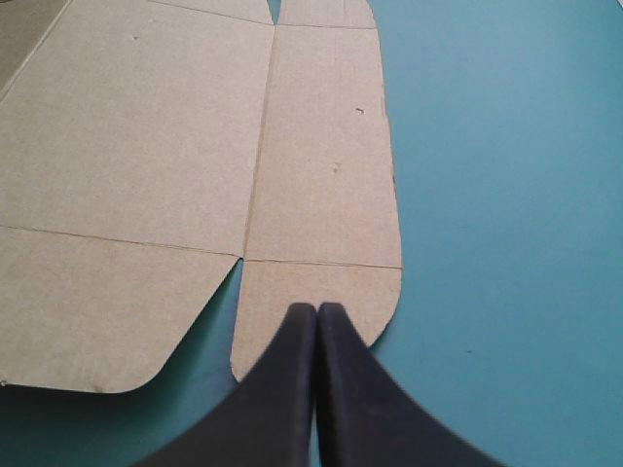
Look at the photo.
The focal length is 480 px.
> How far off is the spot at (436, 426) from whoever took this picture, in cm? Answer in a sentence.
The camera is separated from the spot at (436, 426) by 7.1 cm.
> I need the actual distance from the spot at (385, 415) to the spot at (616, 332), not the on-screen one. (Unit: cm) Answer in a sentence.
The distance of the spot at (385, 415) from the spot at (616, 332) is about 26.1 cm.
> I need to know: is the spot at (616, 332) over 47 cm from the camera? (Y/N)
N.
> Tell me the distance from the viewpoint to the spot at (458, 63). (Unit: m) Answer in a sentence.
Looking through the camera, the spot at (458, 63) is about 0.439 m away.
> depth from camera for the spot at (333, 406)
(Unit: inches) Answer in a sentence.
The spot at (333, 406) has a depth from the camera of 3.0 in.
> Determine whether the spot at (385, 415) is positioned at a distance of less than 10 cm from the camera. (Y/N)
Y.
